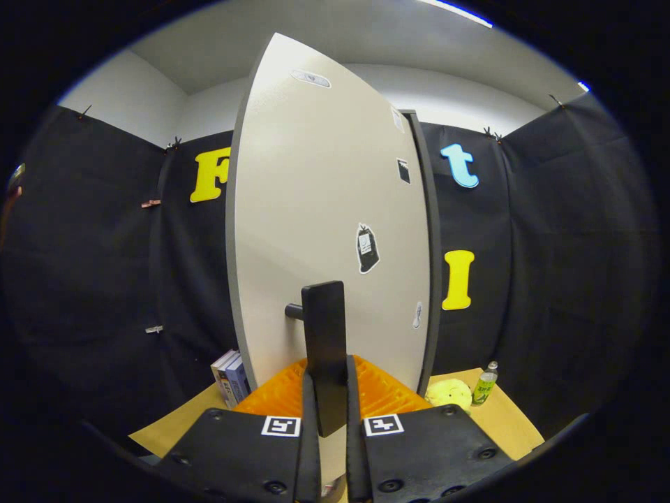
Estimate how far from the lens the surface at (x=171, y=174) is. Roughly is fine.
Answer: about 899 mm
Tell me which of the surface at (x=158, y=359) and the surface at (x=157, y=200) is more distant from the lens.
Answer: the surface at (x=157, y=200)
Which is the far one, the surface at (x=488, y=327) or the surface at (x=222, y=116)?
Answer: the surface at (x=222, y=116)
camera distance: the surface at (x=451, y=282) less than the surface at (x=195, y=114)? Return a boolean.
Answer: true
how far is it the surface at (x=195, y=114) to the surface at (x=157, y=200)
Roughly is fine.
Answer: about 739 mm
